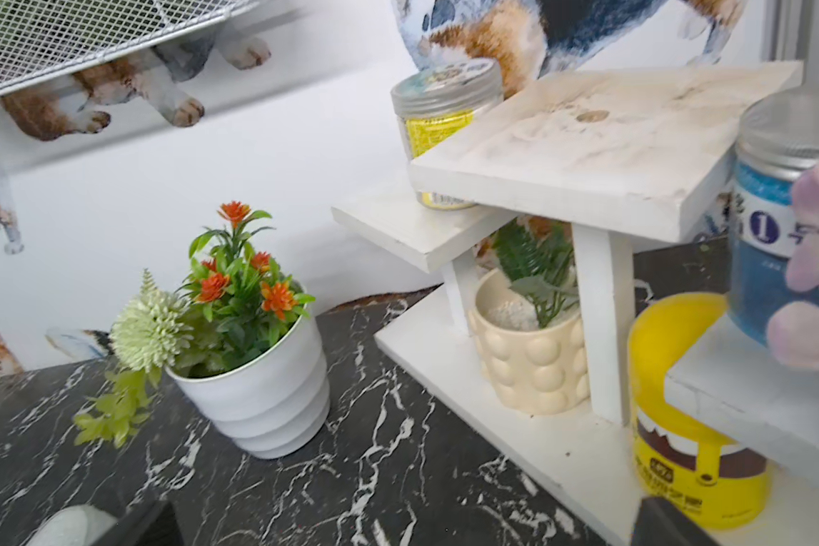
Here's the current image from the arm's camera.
the white flower pot near (532, 362) lateral offset from jaws: Right 9 centimetres
closer object to fingertips the shoe near (75, 526) vs the yellow container near (693, 464): The yellow container
forward reach from the jaw tips to the white flower pot near (532, 362): 22 centimetres
